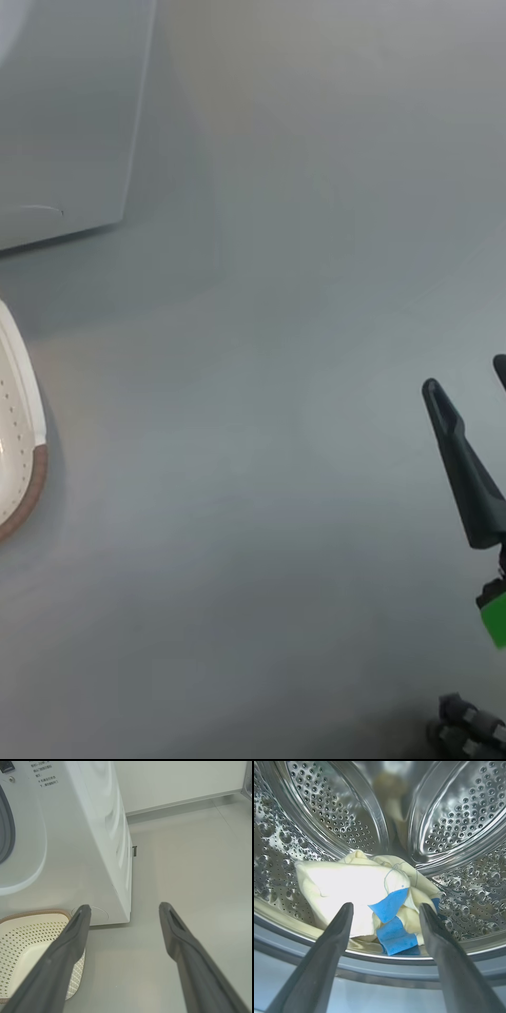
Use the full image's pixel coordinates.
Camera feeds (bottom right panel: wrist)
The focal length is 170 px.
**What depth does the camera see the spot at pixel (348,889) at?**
Its depth is about 19.2 cm.

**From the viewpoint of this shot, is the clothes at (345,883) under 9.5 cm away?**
No

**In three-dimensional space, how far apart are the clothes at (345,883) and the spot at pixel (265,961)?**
I'd say 11.7 cm.

